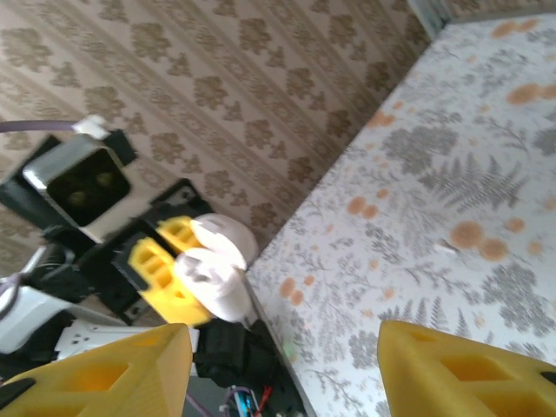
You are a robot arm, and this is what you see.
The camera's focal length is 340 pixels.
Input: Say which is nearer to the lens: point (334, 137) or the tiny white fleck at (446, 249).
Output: the tiny white fleck at (446, 249)
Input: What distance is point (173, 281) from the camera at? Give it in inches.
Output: Looks like 8 inches.
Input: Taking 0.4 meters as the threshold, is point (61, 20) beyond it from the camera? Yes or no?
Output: yes
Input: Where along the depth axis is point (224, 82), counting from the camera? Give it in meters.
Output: It's about 0.68 meters away.
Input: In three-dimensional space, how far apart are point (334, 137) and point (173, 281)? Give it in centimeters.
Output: My estimate is 68 centimeters.
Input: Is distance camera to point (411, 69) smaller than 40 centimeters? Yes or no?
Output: no
